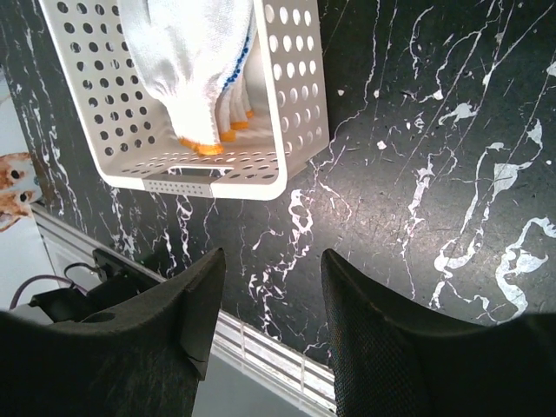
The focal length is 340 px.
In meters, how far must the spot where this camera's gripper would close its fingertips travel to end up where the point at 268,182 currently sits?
0.075

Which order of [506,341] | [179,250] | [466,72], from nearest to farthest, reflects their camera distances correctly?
[506,341], [466,72], [179,250]

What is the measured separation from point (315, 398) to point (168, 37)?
1.349 feet

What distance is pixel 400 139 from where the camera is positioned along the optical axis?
23.8 centimetres

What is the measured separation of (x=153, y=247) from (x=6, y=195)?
376 millimetres

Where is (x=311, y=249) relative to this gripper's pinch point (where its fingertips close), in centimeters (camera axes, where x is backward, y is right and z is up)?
(-17.3, 3.3, -1.6)

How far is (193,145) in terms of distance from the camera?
281 millimetres

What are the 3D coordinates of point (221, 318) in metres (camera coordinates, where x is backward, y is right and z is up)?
(-0.454, -0.077, -0.142)

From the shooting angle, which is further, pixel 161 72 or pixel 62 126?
pixel 62 126

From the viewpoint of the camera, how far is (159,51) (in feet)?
0.908

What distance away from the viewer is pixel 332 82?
9.82 inches

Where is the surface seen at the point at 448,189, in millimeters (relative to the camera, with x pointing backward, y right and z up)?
(-233, 117, 15)

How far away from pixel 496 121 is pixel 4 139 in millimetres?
740

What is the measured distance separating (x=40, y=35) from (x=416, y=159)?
0.482 metres

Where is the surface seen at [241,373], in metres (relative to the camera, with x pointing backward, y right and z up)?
(-0.477, -0.052, -0.227)

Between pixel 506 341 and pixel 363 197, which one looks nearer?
pixel 506 341

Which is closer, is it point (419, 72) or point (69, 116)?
point (419, 72)

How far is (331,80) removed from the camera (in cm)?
24.9

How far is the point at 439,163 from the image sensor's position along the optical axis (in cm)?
23.0

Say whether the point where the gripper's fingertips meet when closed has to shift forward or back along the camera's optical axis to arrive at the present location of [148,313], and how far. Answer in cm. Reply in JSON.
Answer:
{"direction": "back", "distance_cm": 7.3}

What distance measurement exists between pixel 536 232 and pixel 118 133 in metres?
0.349

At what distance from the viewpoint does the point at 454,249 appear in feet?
0.810

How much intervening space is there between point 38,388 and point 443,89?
0.238 metres

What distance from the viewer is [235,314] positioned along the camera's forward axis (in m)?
0.431

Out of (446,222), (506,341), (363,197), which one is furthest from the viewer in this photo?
(363,197)

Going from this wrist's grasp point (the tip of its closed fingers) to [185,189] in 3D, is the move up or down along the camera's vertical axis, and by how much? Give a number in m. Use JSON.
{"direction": "up", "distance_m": 0.036}

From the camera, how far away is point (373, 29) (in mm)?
221
